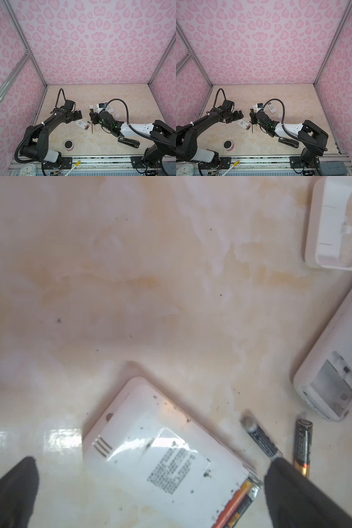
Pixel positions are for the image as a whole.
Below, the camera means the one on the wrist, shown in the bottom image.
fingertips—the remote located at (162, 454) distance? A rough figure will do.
About 0.05 m from the remote located at (162, 454).
